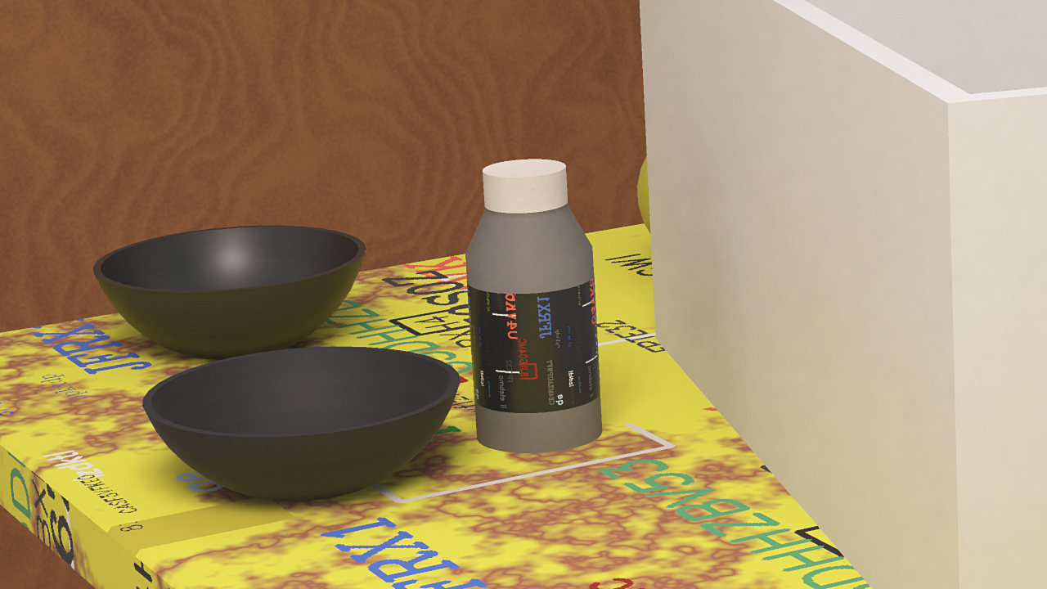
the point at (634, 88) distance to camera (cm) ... 172.7
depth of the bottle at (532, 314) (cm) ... 113.2
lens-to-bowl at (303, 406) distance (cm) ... 116.9
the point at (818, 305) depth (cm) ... 102.1
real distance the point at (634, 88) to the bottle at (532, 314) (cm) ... 60.8
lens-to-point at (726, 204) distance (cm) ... 113.5
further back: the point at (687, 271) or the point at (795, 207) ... point at (687, 271)
